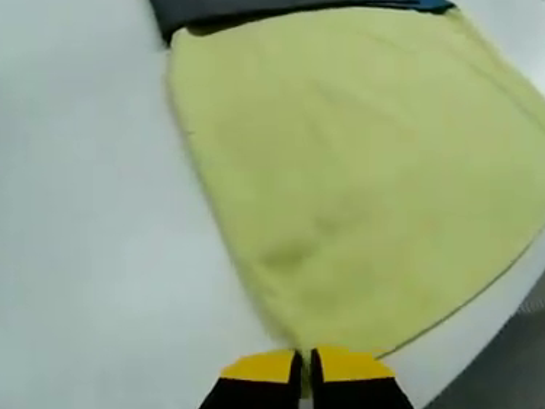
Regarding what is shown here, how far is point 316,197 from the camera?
15.1cm

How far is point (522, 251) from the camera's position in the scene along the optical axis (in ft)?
0.48

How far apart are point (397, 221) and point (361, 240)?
24 mm

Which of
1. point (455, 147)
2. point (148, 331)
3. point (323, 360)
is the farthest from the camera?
point (455, 147)

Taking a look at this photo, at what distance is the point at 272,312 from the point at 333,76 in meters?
0.15

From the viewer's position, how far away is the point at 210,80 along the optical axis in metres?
0.18

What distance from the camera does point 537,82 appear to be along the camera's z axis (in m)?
0.25

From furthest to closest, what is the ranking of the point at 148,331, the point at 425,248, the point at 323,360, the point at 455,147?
the point at 455,147 → the point at 425,248 → the point at 148,331 → the point at 323,360

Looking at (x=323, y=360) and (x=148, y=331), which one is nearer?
(x=323, y=360)

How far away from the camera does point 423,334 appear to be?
0.12 metres

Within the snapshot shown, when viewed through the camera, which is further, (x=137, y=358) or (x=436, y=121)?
(x=436, y=121)

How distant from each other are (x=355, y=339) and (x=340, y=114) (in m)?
0.13

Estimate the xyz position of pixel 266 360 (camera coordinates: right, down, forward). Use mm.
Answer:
(-3, 54, 99)

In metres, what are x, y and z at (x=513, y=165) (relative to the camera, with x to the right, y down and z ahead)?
(0.178, -0.031, 0.177)

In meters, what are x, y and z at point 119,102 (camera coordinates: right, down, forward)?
(-0.100, -0.065, 0.174)

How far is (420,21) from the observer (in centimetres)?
25.8

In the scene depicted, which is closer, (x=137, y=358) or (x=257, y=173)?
(x=137, y=358)

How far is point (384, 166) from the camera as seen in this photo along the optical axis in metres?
0.16

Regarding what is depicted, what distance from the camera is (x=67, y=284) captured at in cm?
12.3

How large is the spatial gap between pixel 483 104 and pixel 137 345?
289 millimetres

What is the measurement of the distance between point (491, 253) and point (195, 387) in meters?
0.17

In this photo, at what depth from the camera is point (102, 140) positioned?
0.526 ft

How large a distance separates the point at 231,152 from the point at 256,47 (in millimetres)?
97
